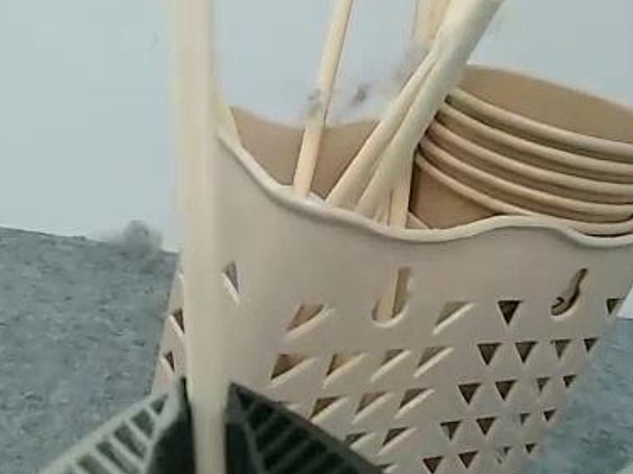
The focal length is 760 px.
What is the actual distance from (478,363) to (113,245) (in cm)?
28.9

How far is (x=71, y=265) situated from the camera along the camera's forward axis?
0.424 metres

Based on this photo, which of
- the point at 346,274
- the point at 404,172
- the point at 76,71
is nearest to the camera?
the point at 346,274

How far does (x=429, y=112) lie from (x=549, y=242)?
53 mm

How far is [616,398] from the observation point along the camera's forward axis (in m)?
0.481

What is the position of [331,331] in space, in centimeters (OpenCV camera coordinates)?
(0.4, 2.6, 20.6)

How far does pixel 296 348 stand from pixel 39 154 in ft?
0.972

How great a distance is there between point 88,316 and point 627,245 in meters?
0.260

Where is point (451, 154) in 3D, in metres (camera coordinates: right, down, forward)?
(0.043, -0.027, 0.250)

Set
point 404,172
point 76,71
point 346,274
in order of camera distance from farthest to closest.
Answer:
point 76,71
point 404,172
point 346,274

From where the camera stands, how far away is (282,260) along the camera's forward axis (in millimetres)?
192

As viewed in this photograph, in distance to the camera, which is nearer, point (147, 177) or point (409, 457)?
point (409, 457)

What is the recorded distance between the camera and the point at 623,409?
18.59 inches

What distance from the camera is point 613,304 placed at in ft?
0.852

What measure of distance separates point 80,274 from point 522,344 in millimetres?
261

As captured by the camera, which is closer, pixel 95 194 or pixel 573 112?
pixel 573 112

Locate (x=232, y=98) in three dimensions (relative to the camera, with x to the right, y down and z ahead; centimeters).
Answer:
(-5.0, -8.2, 45.2)

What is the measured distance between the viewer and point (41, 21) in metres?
0.411

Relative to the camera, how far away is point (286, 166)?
0.268m

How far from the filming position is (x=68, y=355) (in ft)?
1.149

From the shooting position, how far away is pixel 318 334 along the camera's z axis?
205mm

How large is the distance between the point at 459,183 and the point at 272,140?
6.5cm

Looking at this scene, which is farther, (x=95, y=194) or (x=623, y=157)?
(x=95, y=194)
